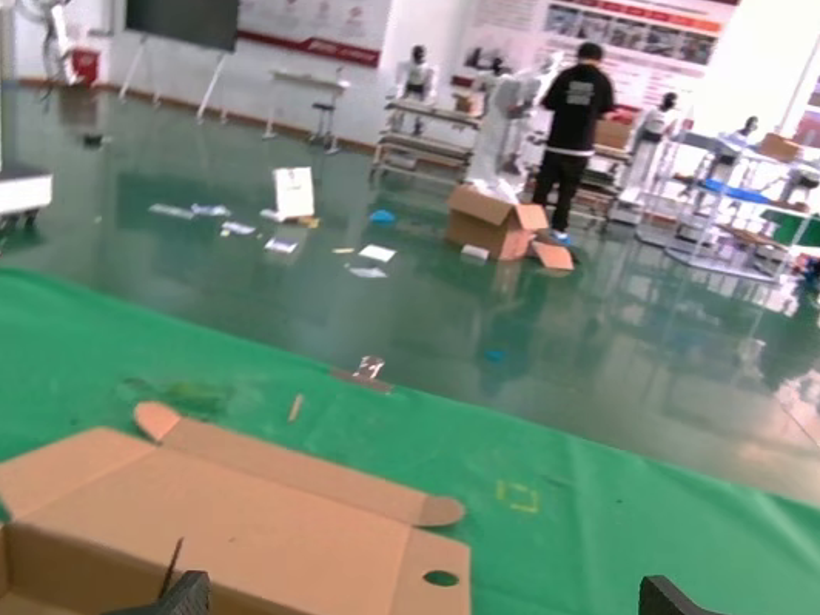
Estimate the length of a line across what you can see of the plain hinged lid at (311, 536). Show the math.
True size ≈ 32.2 cm
Edges: (41, 448), (469, 588)
Apparent size = √((469 − 41)² + (588 − 448)²) = 450 px
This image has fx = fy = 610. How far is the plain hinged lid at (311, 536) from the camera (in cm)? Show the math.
Distance from the camera = focal length × true size ÷ apparent size = 610 × 32.2 ÷ 450 = 43.6 cm
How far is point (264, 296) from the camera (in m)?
3.135
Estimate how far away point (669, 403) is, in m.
3.073
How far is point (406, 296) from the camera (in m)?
3.609
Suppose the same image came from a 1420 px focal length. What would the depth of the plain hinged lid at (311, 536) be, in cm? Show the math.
Distance from the camera = focal length × true size ÷ apparent size = 1420 × 32.2 ÷ 450 = 101.6 cm
